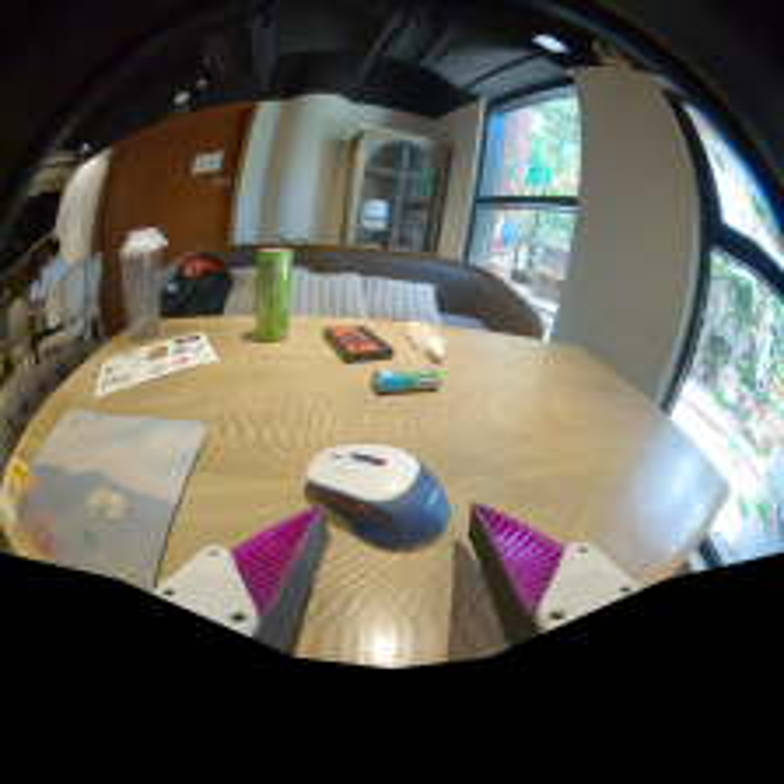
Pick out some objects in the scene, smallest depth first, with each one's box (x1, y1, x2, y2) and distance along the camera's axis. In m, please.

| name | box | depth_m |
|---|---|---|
| small white object | [536, 542, 640, 630] | 0.069 |
| small white object | [154, 546, 259, 637] | 0.072 |
| white and blue computer mouse | [308, 444, 452, 550] | 0.192 |
| blue and green battery | [371, 368, 441, 396] | 0.365 |
| green can | [256, 248, 294, 343] | 0.416 |
| black and red box | [322, 326, 392, 364] | 0.464 |
| small white object | [406, 322, 444, 364] | 0.539 |
| black backpack | [161, 256, 231, 318] | 1.051 |
| striped cushion | [290, 273, 368, 318] | 1.225 |
| striped cushion | [224, 266, 308, 315] | 1.268 |
| striped cushion | [364, 276, 441, 326] | 1.277 |
| brown sofa | [158, 245, 542, 340] | 1.502 |
| wooden display cabinet | [343, 126, 448, 252] | 2.172 |
| small white object | [360, 200, 388, 231] | 2.246 |

